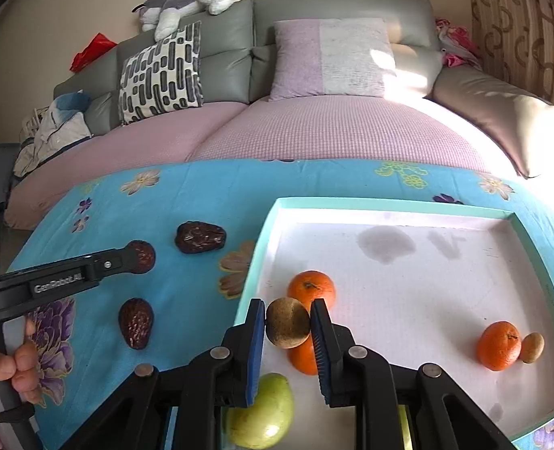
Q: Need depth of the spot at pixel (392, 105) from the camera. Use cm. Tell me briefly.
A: The spot at pixel (392, 105) lies at roughly 52.8 cm from the camera.
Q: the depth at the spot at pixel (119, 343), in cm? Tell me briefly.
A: In this image, the depth of the spot at pixel (119, 343) is roughly 17.7 cm.
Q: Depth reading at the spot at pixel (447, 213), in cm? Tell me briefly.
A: The spot at pixel (447, 213) sits 22.0 cm from the camera.
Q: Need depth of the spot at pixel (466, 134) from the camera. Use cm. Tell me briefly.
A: The spot at pixel (466, 134) sits 40.3 cm from the camera.
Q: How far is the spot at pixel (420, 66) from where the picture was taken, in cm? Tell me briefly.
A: The distance from the camera to the spot at pixel (420, 66) is 65.4 cm.
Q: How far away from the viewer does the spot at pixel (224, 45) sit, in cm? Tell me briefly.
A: The spot at pixel (224, 45) lies at roughly 82.4 cm from the camera.
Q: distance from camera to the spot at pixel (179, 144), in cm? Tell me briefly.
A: Seen from the camera, the spot at pixel (179, 144) lies at a depth of 56.2 cm.
